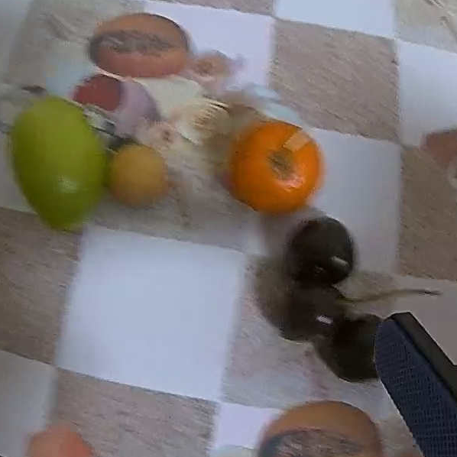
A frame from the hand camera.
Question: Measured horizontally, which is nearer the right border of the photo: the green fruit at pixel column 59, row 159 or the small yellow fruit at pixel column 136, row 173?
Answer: the small yellow fruit

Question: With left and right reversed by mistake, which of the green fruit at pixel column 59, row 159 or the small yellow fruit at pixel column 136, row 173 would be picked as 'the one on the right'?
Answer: the green fruit

